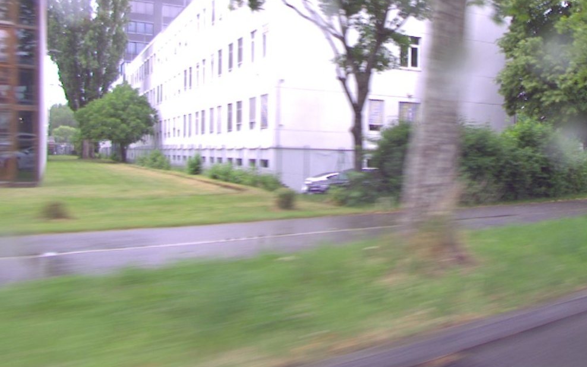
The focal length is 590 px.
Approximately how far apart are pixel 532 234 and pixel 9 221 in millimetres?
9897

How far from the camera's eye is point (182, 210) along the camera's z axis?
14485 millimetres

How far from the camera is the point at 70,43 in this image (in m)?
69.5

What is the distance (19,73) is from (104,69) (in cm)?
5397

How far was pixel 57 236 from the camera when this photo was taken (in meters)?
10.7

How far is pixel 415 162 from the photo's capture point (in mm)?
7794

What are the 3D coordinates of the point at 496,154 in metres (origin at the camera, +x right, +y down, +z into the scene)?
(7.03, -0.94, 19.70)

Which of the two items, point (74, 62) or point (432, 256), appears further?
point (74, 62)

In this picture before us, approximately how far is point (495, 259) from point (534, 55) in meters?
25.3

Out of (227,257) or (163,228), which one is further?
(163,228)

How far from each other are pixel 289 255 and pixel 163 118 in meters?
58.2

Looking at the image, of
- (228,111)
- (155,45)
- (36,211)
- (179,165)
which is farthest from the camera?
(155,45)

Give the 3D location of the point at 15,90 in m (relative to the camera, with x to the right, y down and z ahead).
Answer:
(-8.75, -2.86, 19.87)

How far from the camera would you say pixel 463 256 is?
7.72 meters

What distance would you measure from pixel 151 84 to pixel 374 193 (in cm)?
5937

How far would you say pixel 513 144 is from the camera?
20.8 m

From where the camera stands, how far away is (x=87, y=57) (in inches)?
2731

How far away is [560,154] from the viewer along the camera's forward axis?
22563 millimetres

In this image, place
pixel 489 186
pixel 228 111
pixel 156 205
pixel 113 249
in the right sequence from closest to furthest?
1. pixel 113 249
2. pixel 156 205
3. pixel 489 186
4. pixel 228 111

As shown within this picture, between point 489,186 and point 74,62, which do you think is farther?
point 74,62

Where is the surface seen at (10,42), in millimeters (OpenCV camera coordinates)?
(-8855, -4314, 19791)

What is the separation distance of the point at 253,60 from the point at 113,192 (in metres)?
19.5

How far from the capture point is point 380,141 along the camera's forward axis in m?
17.3
